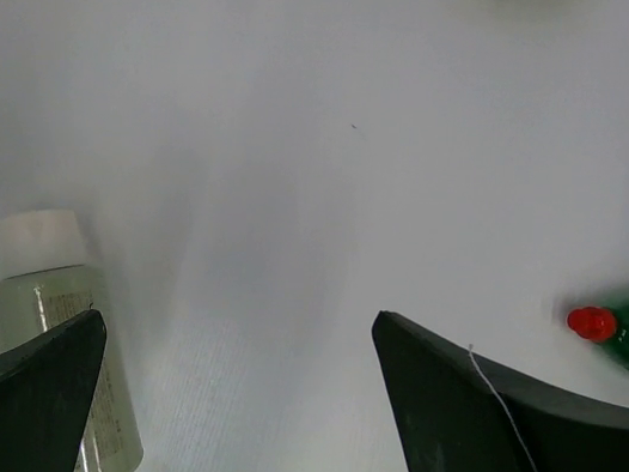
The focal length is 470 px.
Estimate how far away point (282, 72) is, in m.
0.367
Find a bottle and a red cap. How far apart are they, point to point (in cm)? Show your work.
Bottle: at (43, 284), depth ≈ 24.4 cm
Red cap: at (596, 324), depth ≈ 40.3 cm
Difference in the image plane ≈ 41.4 cm
Depth difference = 40.3 - 24.4 = 15.9 cm
Distance = √(difference in the image plane² + depth difference²) = √(41.4² + 15.9²) = 44.3 cm
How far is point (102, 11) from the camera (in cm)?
32.9
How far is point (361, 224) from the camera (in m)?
0.378
